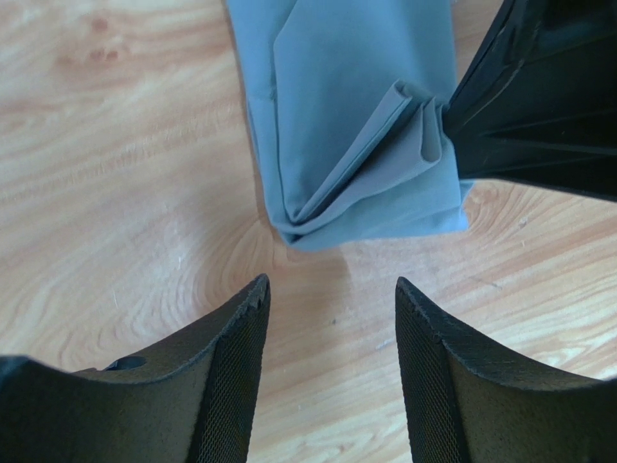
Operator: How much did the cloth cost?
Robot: I can't tell its price from a photo.
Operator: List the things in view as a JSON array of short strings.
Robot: ["folded blue-grey cloth", "wooden surface", "black gripper fingers", "black object at the right edge"]
Operator: The point located at x=351, y=87 — how far ahead of the fingertips along the approach axis in inches?
Robot: Approximately 2.9 inches
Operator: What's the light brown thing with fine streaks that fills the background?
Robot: It's a wooden surface with visible grain.
Operator: Could you work out how far sideways the hand needs to shift to line up with the point located at x=351, y=87 in inches?
Robot: 0.3 inches right
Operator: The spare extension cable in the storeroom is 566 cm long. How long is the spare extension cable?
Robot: 566 cm
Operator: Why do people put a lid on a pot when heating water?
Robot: The lid keeps heat and steam in, so the water boils sooner.
